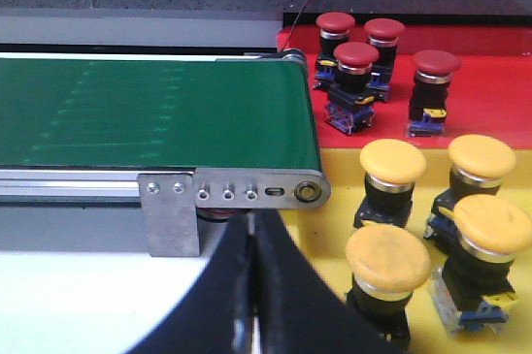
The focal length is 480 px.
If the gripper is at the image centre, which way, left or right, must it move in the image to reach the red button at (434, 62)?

right

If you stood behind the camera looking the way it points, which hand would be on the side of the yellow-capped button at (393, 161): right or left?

right

